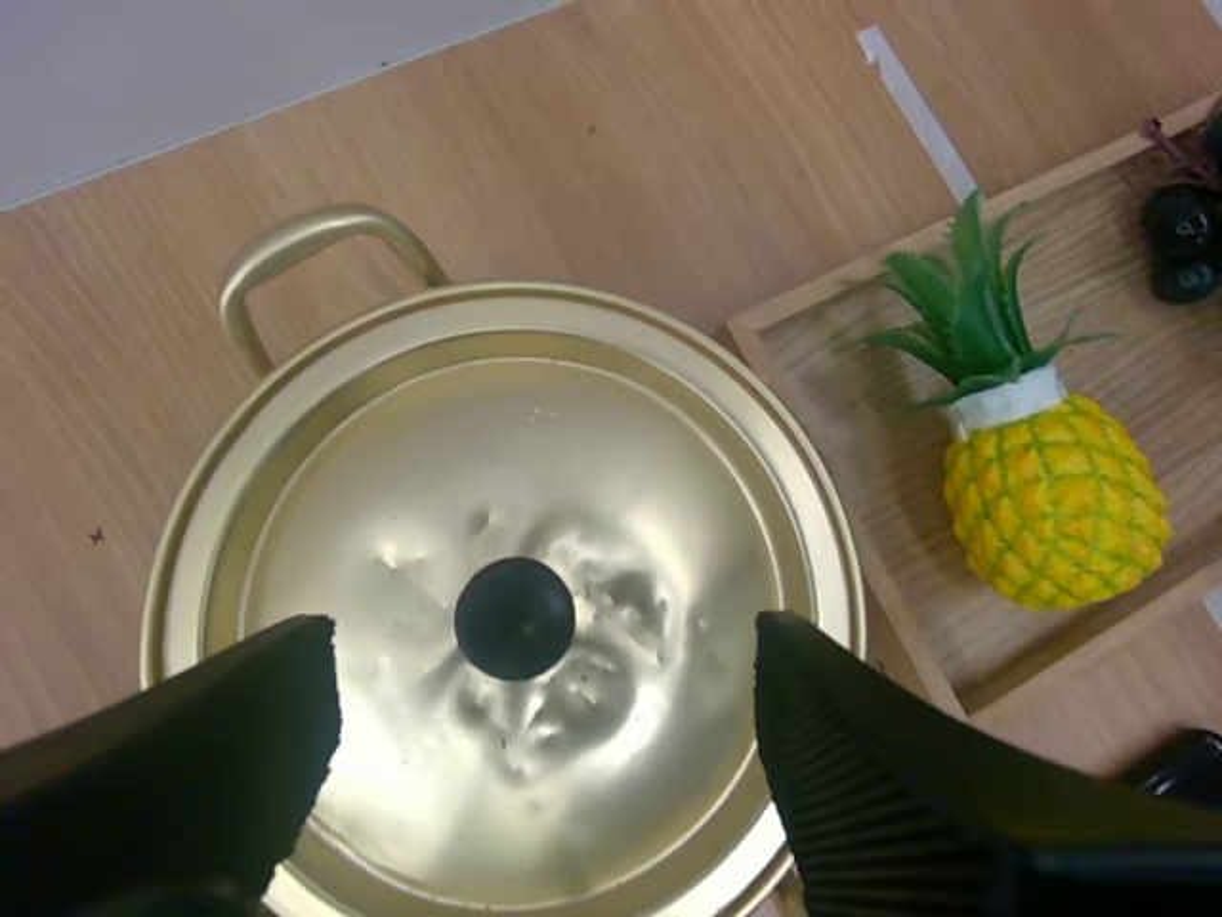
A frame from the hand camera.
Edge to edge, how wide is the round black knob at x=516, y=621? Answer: 2.7 centimeters.
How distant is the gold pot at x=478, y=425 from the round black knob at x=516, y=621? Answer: 5.3 centimeters.
